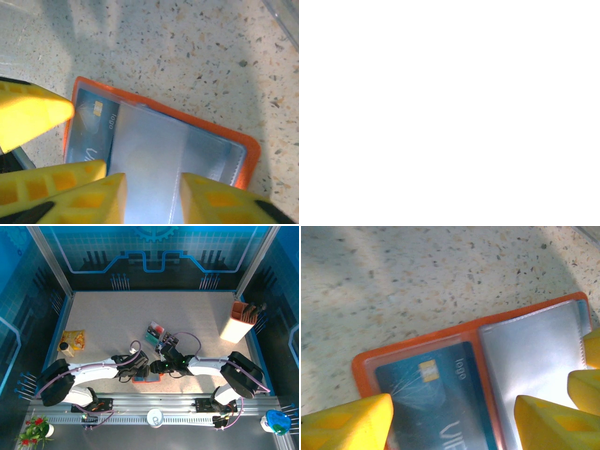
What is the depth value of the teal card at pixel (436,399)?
Approx. 10.8 cm.
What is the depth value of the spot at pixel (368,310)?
Approx. 9.9 cm.
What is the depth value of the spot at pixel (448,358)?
Approx. 10.8 cm.
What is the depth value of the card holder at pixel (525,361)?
Approx. 11.3 cm.
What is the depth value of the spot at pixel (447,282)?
Approx. 10.5 cm.
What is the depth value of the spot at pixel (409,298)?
Approx. 10.2 cm.
